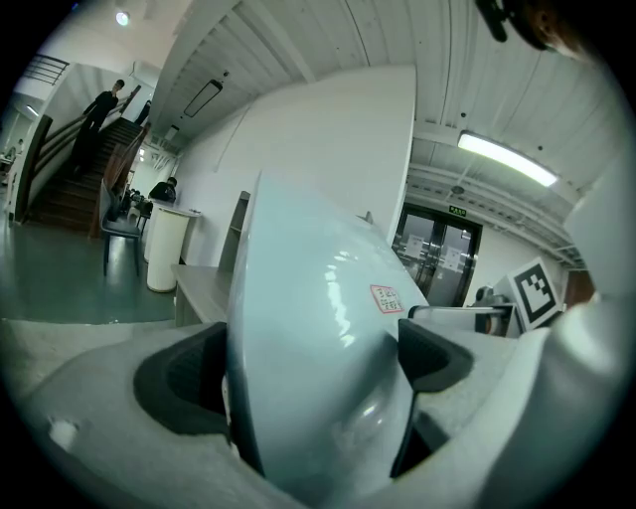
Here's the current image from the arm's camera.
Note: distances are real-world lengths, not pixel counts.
The distance of the spot at (426, 241) from the spot at (427, 220) is about 1.6 feet.
In camera coordinates, the spot at (427, 220) has a depth of 9.4 feet.
The spot at (446, 251) lies at roughly 8.6 feet from the camera.
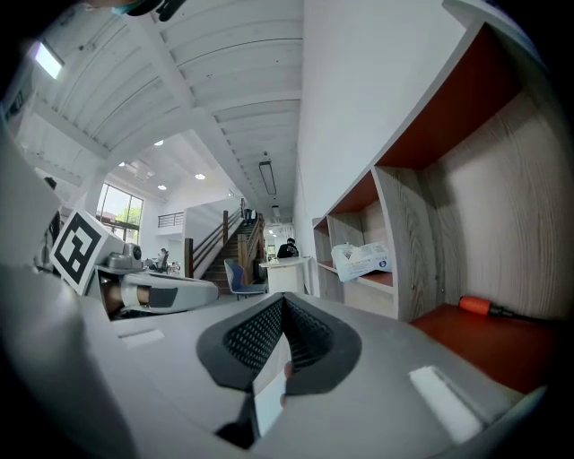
The distance of the spot at (350, 197) from the spot at (357, 209) is about 0.5 feet.
In camera coordinates, the spot at (369, 227) has a depth of 1.4 feet.
The spot at (206, 125) lies at roughly 4.4 feet from the camera.
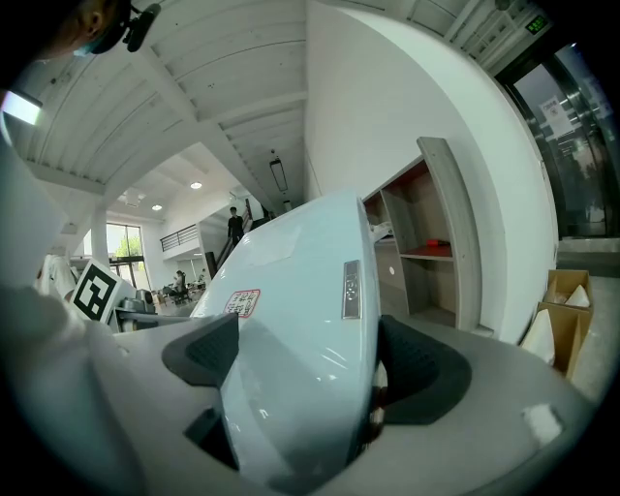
The distance of the spot at (246, 198) from the spot at (332, 116) is about 19.4 feet.
In camera coordinates, the spot at (221, 198) has a depth of 18.3 feet.
The spot at (412, 300) lies at roughly 1.7 feet from the camera.
